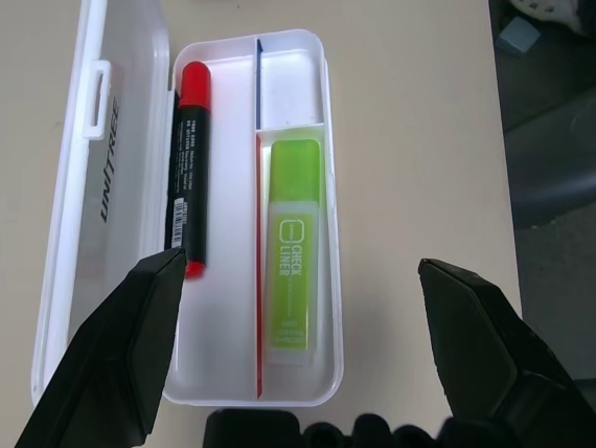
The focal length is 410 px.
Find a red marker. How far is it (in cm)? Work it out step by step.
Position in the image: (187, 187)
Endpoints: (171, 169), (207, 170)
Span in pixels = √((207 - 171)² + (170 - 169)²) = 36 px
Actual span ≈ 1.9 cm
Distance = focal length × actual span / span in pixels = 410 × 1.9 / 36 = 21.6 cm
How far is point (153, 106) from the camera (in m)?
0.217
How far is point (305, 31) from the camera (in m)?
0.229
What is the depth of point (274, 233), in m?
0.203
